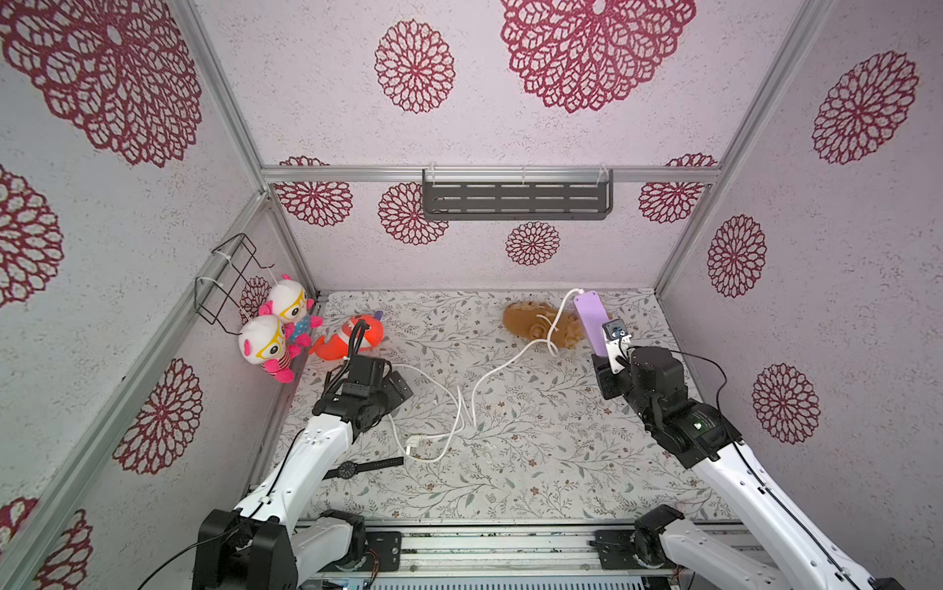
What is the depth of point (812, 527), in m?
0.422
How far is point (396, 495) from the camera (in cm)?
82.7
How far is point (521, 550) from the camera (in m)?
0.770
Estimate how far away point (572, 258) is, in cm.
118.9
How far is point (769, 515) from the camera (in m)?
0.429
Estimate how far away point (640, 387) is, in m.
0.552
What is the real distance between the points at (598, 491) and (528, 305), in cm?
51.2
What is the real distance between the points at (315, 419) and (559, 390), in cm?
65.9
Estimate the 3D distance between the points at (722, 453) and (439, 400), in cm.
65.3
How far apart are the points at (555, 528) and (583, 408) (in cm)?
30.7
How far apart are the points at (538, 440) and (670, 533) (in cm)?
34.0
